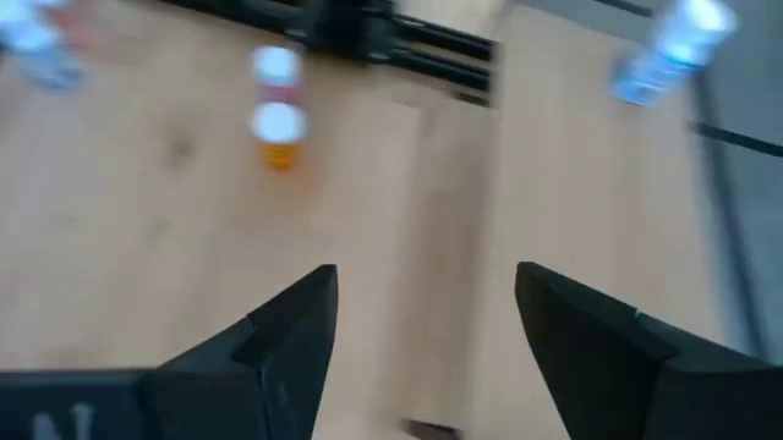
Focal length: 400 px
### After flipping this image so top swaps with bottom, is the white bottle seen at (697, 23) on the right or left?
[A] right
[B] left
A

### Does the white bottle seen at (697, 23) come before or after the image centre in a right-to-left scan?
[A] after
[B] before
B

